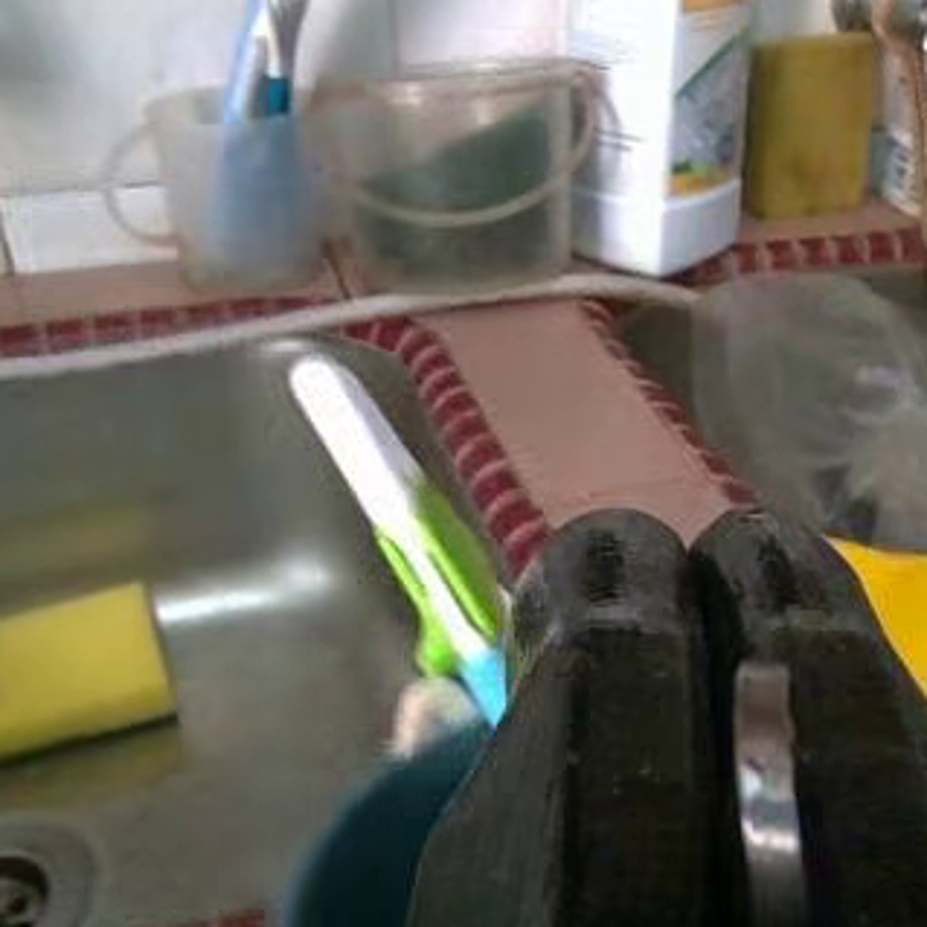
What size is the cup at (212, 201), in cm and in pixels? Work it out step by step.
Actual size: about 8.5 cm
Endpoints: (212, 91), (212, 289)
Apparent size = 289 - 91 = 198 px
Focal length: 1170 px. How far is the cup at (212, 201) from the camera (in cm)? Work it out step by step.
Depth = focal length * actual size / apparent size = 1170 * 8.5 / 198 = 50.2 cm
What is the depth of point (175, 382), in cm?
50.5
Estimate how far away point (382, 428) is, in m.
0.174
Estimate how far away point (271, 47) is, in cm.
47.3
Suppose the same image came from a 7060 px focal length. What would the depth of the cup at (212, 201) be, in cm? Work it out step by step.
Depth = focal length * actual size / apparent size = 7060 * 8.5 / 198 = 303.1 cm
